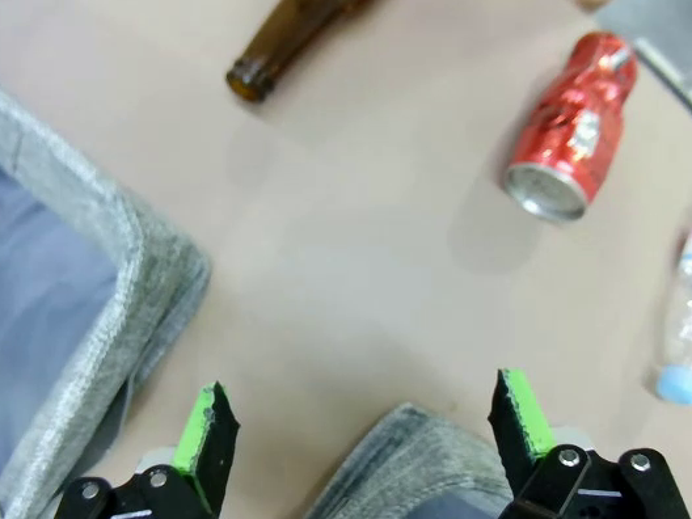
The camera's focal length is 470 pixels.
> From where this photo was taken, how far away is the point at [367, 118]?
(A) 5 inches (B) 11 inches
(B) 11 inches
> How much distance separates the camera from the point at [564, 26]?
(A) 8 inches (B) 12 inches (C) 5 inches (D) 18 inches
(B) 12 inches
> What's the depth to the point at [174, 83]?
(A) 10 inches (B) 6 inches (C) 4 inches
(A) 10 inches
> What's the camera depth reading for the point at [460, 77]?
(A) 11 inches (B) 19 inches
(A) 11 inches
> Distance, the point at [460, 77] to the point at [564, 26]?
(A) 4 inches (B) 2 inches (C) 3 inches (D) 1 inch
(A) 4 inches
